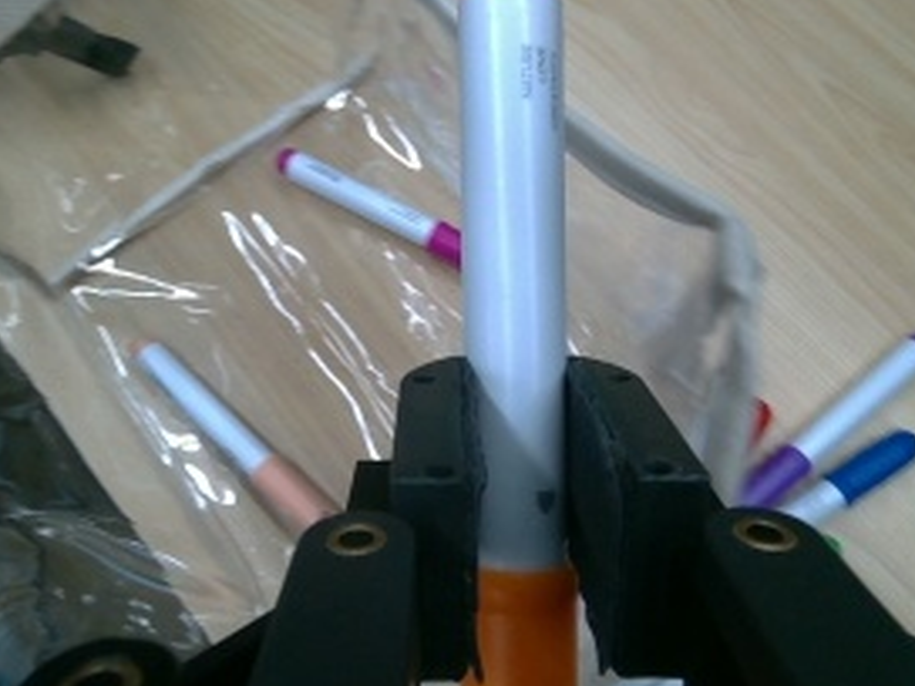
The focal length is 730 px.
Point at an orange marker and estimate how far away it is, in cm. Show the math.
Pixel: (513, 200)
Opposite edges: (474, 366), (568, 366)
Span in pixels = 568 - 474 = 94 px
Physical span ≈ 1.5 cm
Distance = focal length · physical span / span in pixels = 730 · 1.5 / 94 = 11.6 cm
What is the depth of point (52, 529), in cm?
34.5
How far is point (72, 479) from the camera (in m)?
0.346
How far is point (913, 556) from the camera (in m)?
0.321
